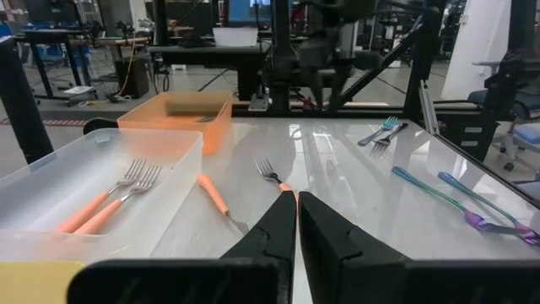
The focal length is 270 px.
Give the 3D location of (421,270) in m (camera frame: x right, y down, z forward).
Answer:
(0.019, 0.015, 0.035)

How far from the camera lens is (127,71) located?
3813 millimetres

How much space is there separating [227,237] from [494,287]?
31.5 centimetres

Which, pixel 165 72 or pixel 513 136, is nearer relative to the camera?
pixel 165 72

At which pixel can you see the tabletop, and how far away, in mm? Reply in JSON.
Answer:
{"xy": [338, 169], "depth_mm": 501}

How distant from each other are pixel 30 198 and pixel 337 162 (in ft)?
1.54

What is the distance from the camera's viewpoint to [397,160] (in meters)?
0.54

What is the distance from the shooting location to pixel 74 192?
40.5 centimetres

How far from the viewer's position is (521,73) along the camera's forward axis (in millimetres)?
718

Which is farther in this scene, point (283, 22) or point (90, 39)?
point (90, 39)

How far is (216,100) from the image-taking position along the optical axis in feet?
2.44

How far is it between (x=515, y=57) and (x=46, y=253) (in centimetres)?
101.1

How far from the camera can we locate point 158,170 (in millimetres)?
470

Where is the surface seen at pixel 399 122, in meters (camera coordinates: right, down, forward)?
(0.341, -0.085, 0.732)

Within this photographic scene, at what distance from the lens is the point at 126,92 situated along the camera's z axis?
3848mm

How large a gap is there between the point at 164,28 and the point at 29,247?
105.2cm

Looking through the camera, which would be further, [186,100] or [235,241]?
[186,100]

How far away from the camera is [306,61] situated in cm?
45.8
